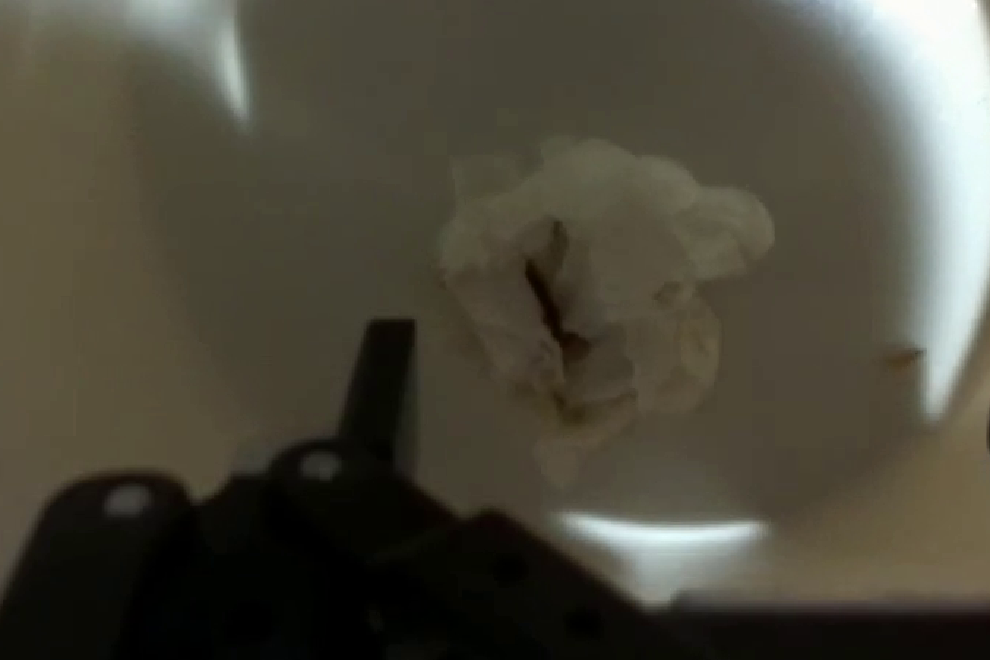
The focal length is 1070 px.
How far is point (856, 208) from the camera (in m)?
0.212
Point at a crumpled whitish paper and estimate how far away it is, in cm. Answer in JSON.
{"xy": [620, 253], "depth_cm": 17.3}
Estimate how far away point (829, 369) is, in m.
0.218
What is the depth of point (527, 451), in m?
0.220
